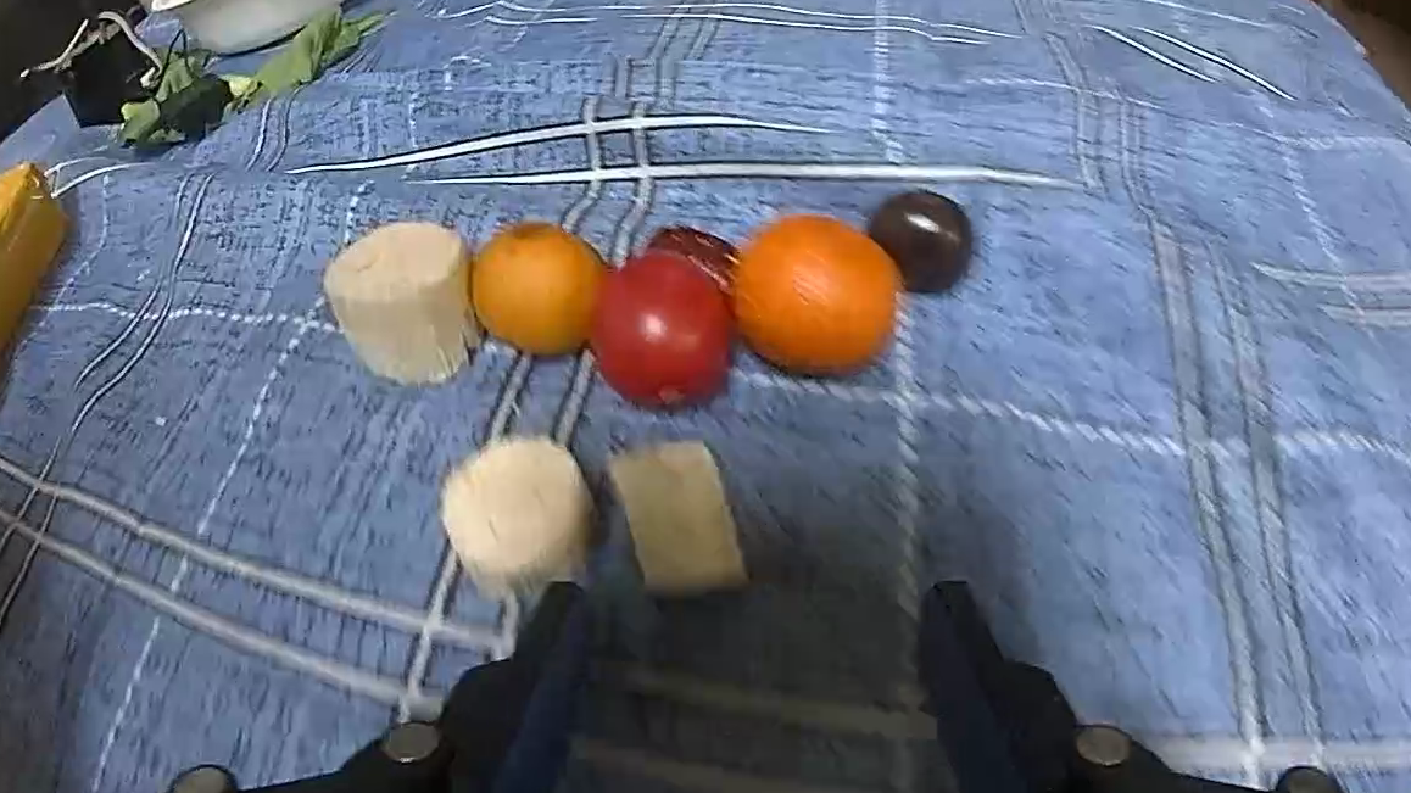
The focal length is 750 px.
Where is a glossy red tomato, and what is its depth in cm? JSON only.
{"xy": [663, 329], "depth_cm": 14.6}
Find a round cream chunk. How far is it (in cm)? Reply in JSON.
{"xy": [519, 514], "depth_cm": 12.4}
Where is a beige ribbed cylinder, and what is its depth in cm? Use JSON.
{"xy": [402, 317], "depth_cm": 15.0}
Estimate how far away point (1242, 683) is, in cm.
11.4
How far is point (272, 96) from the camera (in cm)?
25.8
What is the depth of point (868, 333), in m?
0.149
